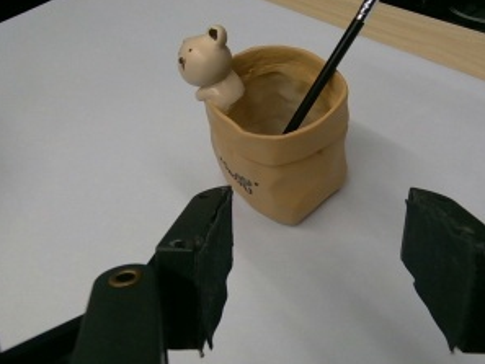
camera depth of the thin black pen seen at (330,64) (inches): 6.8
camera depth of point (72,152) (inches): 12.1
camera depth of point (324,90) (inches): 7.6
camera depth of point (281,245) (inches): 8.2
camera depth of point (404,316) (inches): 6.6
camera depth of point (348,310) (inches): 7.0
